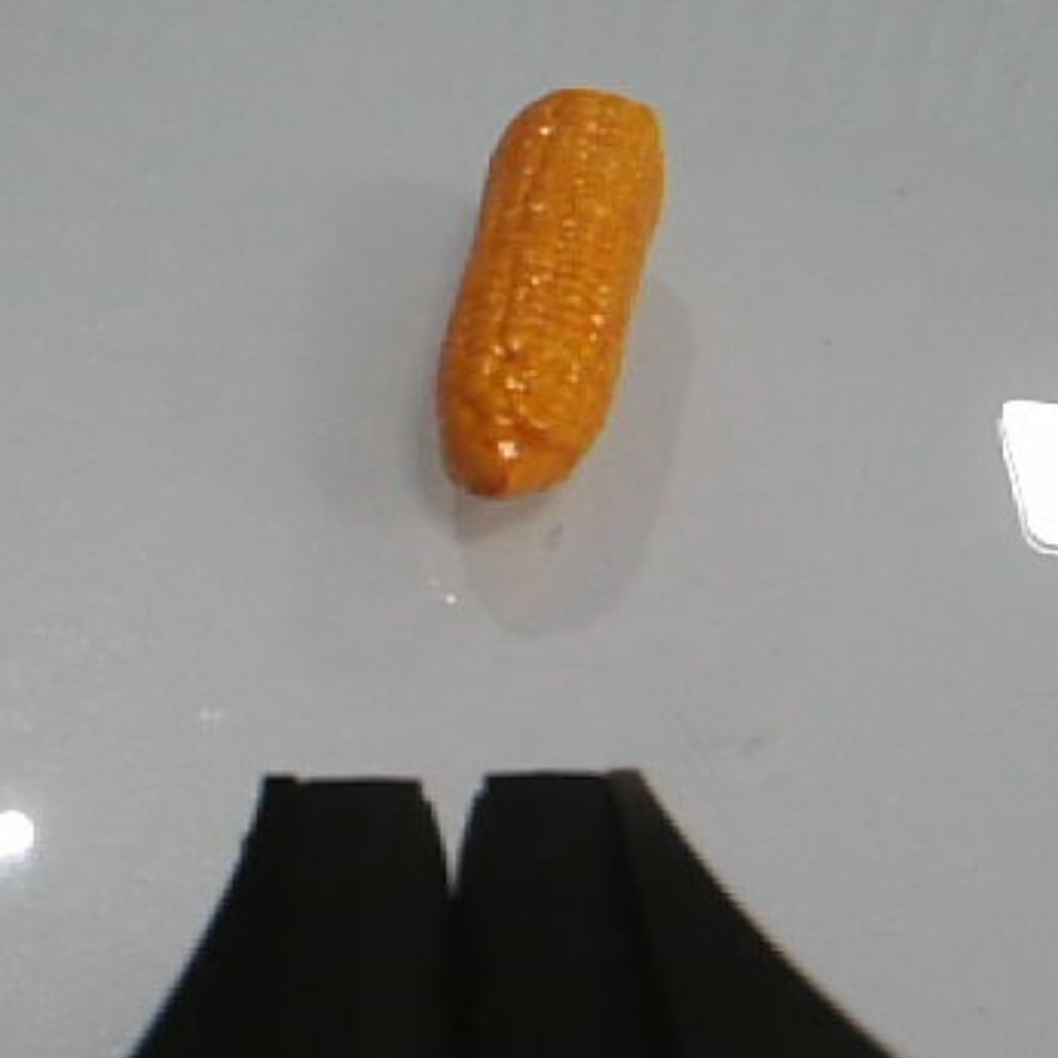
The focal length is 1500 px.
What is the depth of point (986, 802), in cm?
28.0
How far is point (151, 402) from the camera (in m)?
0.34
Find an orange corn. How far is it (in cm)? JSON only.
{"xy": [573, 197], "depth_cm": 34.3}
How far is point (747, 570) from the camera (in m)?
0.32
